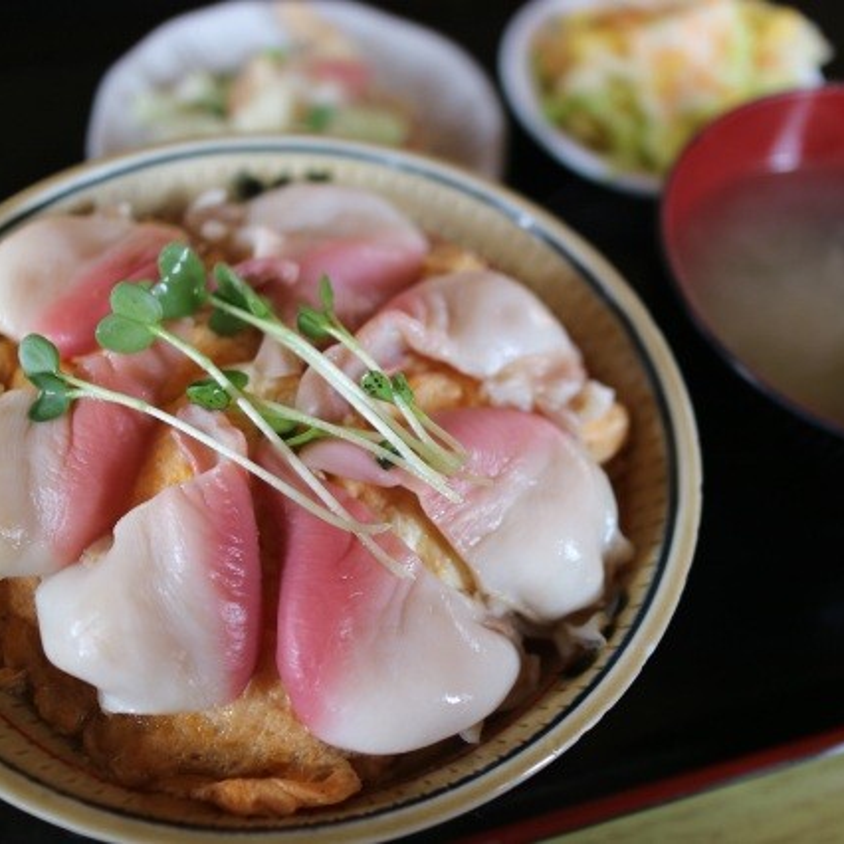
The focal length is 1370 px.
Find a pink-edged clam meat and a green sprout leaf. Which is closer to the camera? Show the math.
Pink-edged clam meat: at (167, 597), depth ≈ 24.1 cm
Green sprout leaf: at (181, 282), depth ≈ 27.5 cm
Depths: 24.1 < 27.5
Answer: pink-edged clam meat
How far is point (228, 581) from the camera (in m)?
0.25
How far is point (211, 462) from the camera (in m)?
0.26
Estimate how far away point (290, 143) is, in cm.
31.8
